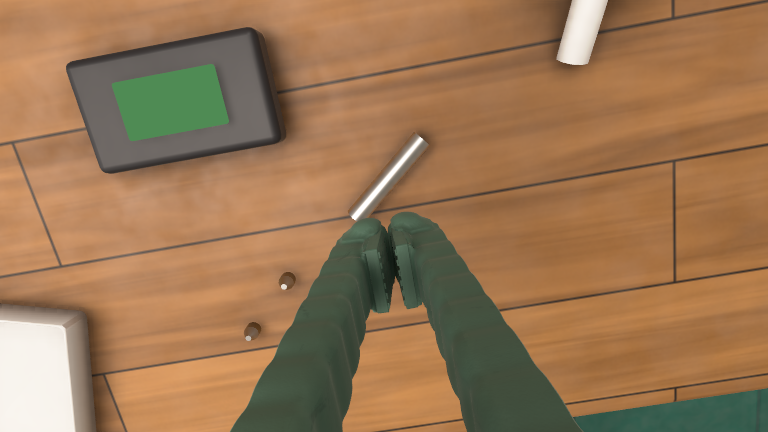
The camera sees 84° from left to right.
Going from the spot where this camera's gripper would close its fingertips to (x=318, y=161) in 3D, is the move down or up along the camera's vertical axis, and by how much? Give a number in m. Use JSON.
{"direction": "up", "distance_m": 0.074}

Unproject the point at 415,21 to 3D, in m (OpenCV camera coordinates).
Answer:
(0.028, -0.176, 0.387)

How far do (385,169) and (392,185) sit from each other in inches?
0.65

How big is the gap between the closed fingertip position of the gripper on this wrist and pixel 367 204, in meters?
0.18

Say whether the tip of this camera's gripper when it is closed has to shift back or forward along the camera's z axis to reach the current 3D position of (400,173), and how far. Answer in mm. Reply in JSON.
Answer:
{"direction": "forward", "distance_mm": 171}

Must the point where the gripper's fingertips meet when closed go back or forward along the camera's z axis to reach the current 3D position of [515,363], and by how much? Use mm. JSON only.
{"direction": "back", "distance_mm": 130}

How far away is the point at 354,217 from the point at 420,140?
96 millimetres

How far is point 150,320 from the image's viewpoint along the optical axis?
46.2 cm

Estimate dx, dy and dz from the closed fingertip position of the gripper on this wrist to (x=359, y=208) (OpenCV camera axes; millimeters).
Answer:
(-28, -28, 179)

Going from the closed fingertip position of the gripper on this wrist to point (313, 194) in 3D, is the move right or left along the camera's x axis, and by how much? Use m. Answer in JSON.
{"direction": "left", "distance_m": 0.074}

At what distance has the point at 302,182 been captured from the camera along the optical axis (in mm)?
424

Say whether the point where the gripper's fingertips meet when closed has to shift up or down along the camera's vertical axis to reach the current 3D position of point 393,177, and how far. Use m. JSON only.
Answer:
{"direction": "up", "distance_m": 0.057}

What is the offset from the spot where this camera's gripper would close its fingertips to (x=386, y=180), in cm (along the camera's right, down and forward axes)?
(-0.2, -5.4, 17.1)

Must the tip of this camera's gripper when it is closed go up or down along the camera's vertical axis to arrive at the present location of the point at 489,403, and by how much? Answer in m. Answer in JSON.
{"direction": "down", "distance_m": 0.019}

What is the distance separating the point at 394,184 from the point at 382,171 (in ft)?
0.06

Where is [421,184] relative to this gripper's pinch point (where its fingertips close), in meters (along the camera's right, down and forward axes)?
(0.033, -0.052, 0.192)

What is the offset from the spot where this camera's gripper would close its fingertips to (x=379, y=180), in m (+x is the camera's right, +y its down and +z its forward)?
(-0.008, -0.054, 0.173)

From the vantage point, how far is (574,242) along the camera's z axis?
1.443 ft

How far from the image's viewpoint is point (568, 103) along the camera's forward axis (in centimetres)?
40.5

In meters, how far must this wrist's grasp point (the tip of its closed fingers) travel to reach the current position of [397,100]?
0.21
